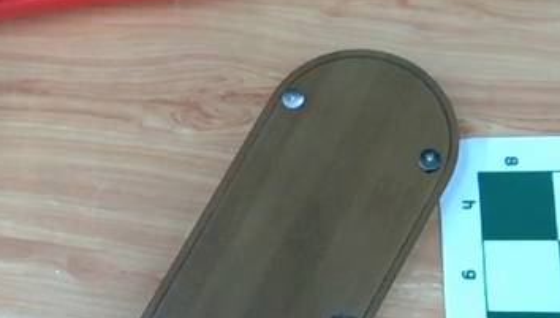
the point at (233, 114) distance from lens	40cm.
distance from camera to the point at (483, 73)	41cm.
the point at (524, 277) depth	37cm.
